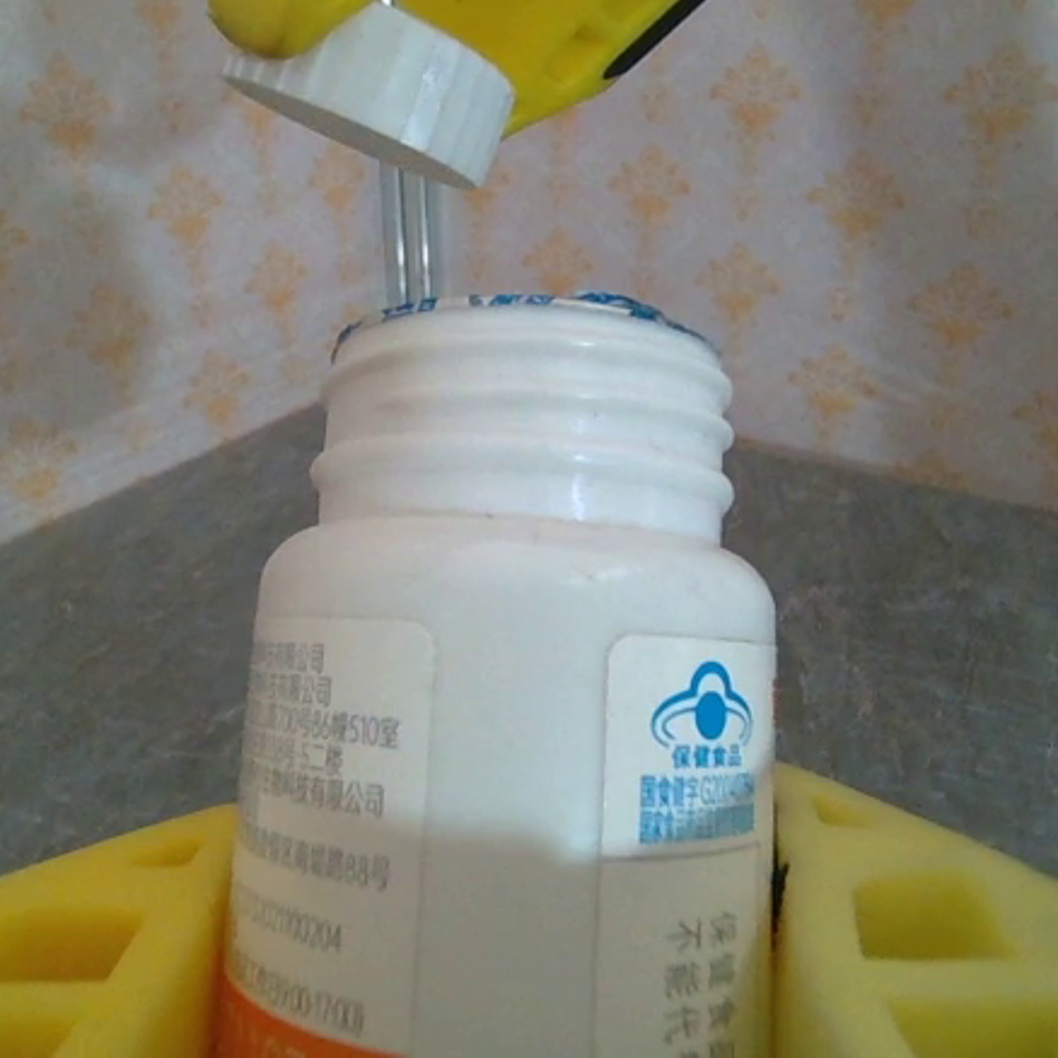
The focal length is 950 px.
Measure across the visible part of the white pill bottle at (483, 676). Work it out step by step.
Real size ≈ 3.9 cm
Opposite edges: (249, 674), (770, 680)
Size in pixels = √((770 − 249)² + (680 − 674)²) = 521 px
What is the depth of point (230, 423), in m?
0.67
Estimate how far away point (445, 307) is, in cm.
7.0
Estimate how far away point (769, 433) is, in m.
0.68
